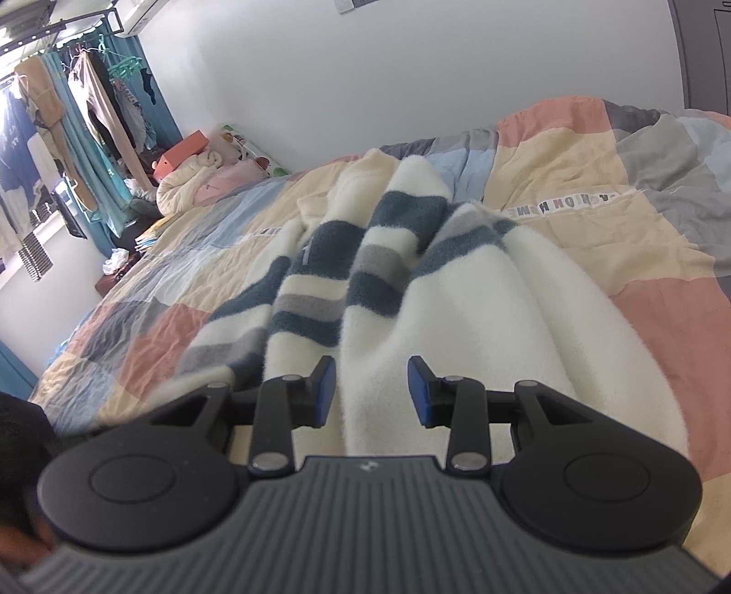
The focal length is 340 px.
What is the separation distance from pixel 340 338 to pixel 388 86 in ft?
5.128

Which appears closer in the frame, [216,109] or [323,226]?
[323,226]

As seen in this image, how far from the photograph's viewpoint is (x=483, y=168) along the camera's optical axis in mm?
524

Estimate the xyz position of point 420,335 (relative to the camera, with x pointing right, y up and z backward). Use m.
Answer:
(0.033, -0.035, -0.220)

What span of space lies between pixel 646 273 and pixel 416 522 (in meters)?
0.302

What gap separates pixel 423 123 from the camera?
152.7 cm

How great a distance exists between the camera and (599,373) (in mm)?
165

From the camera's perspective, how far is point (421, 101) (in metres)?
1.456

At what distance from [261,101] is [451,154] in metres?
1.575

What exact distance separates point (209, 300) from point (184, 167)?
165.3 centimetres

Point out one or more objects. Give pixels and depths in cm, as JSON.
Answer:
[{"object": "bundled cream blanket", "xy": [188, 176], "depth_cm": 174.8}, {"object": "garment", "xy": [379, 283], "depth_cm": 27.3}]

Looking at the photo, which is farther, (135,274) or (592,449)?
(135,274)

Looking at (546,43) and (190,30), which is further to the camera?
(190,30)

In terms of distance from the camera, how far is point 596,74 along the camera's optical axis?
104.3 centimetres

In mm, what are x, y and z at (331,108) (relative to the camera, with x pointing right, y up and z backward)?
(-201, 915, -1622)

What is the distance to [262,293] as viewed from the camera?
13.99 inches

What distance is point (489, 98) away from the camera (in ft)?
4.369

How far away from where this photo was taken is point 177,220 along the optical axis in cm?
98.4
